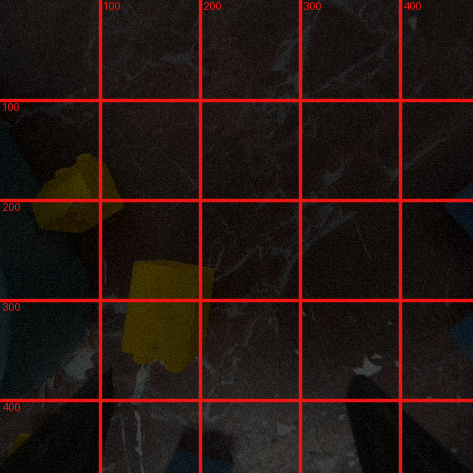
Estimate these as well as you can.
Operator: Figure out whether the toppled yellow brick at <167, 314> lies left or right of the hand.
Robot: left
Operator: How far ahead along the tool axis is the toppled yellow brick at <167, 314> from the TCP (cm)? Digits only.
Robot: 3.4
